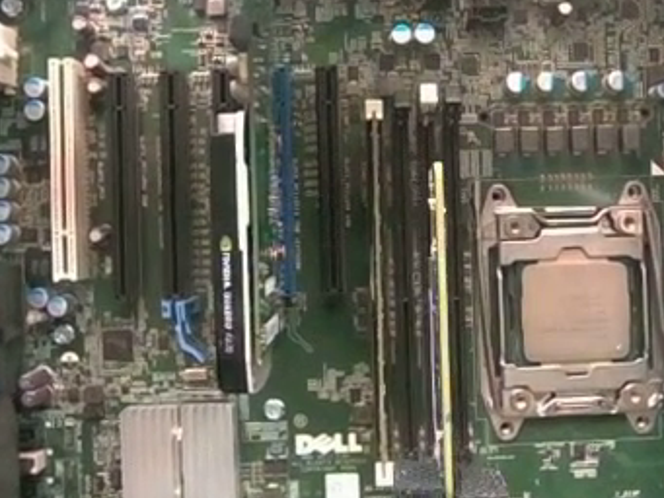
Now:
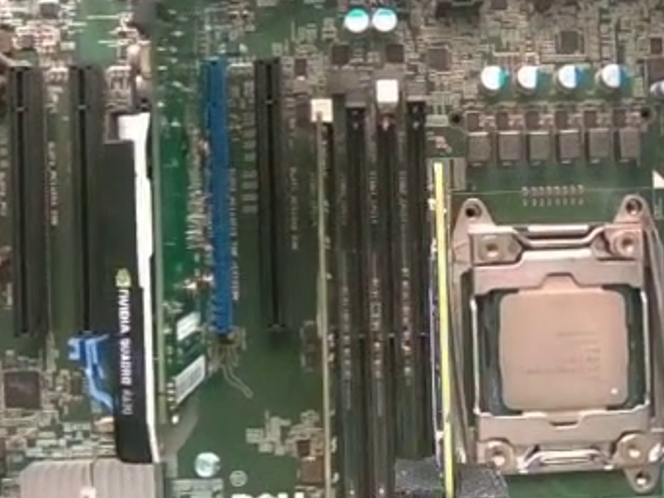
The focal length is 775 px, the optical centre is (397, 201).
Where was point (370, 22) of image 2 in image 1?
[413, 35]
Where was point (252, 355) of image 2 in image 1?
[312, 316]
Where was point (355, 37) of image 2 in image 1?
[399, 48]
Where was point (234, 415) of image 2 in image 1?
[297, 367]
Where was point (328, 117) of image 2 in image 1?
[379, 115]
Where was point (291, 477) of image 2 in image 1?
[345, 420]
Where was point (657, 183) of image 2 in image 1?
[654, 171]
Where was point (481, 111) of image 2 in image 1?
[506, 110]
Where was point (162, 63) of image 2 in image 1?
[256, 71]
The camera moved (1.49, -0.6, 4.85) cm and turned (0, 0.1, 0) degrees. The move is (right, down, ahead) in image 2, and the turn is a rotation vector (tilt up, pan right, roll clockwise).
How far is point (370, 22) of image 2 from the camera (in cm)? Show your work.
In image 1: (413, 35)
Lens distortion: small
Corrected for the turn = (413, 35) rotated by (0, -0.1, 0) degrees = (412, 35)
Parallax in x = 412 - 370 = 42 px
Pixels from centre = 412 - 397 = 15 px
Depth = (focal length × move right - pixels from centre × move ahead) / parallax = (775 × 1.49 - 15 × 4.85) / 42 = (1154.75 - 72.75) / 42 = 1082 / 42 = 25.8 cm
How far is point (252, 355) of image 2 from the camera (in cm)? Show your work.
In image 1: (312, 316)
Lens distortion: small
Corrected for the turn = (312, 316) rotated by (0, -0.1, 0) degrees = (311, 316)
Parallax in x = 311 - 252 = 59 px
Pixels from centre = 311 - 397 = -86 px
Depth = (focal length × move right - pixels from centre × move ahead) / parallax = (775 × 1.49 - (-86) × 4.85) / 59 = (1154.75 - (-417.1)) / 59 = 1571.85 / 59 = 26.6 cm
